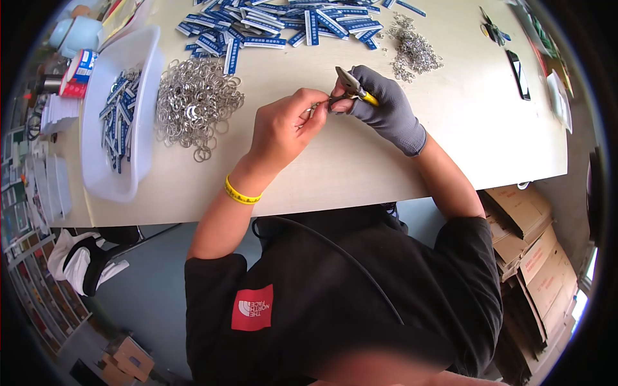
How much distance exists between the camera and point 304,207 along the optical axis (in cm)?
33.2

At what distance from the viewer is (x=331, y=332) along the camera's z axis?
180mm

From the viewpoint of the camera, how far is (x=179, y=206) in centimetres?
34.2

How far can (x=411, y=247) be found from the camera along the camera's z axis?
0.791 ft

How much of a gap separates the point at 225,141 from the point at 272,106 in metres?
0.139

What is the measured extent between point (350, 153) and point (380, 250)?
155 mm

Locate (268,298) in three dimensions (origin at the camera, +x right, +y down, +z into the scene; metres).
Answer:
(-0.039, 0.126, 0.223)

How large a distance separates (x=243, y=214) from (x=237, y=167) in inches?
2.99

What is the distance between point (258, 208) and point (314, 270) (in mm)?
143

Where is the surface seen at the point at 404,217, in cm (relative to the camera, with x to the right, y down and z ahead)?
(65.9, 12.3, 113.5)

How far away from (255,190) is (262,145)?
65mm

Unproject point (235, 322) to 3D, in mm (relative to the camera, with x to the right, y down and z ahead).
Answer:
(-78, 152, 197)

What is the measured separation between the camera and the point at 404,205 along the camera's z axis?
45.67 inches

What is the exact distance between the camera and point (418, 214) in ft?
3.751

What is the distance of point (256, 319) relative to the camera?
0.662ft

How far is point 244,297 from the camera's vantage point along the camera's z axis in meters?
0.230

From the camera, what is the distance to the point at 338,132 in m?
0.290

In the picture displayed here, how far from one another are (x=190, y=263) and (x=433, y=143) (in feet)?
1.401
